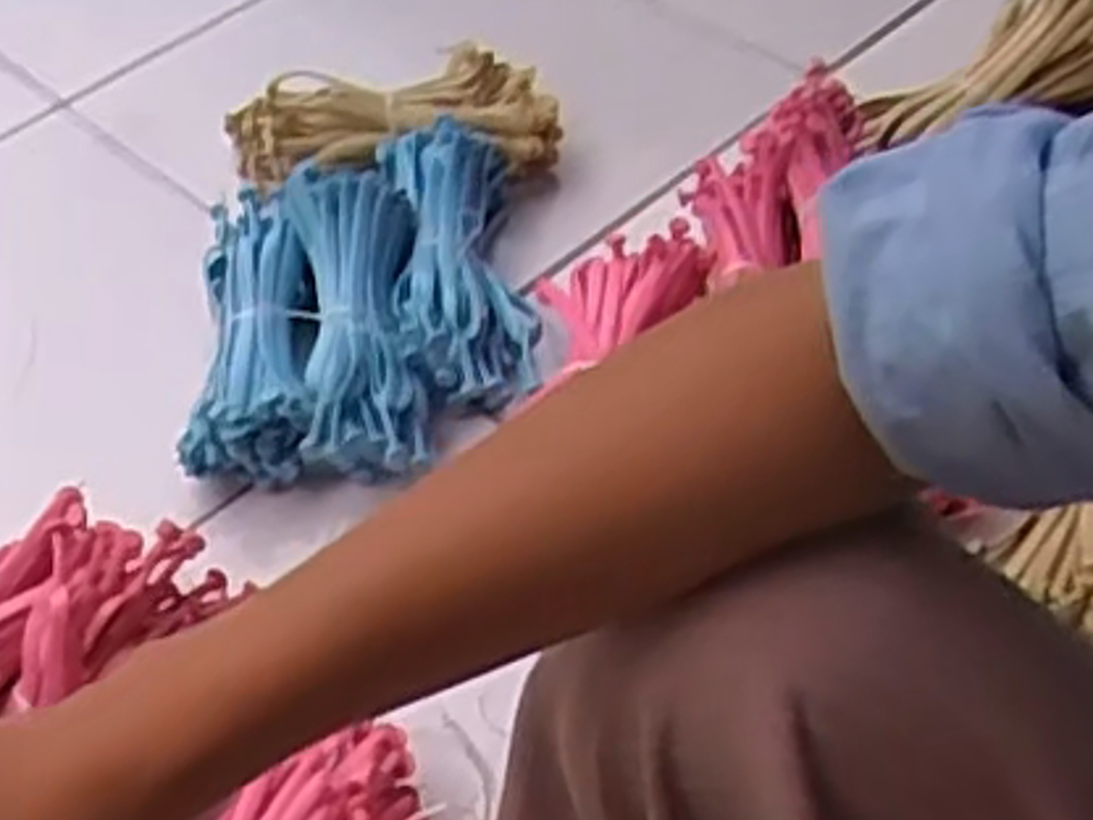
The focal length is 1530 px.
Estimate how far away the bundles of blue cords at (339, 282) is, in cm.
92.8
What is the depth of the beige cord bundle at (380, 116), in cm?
104.1
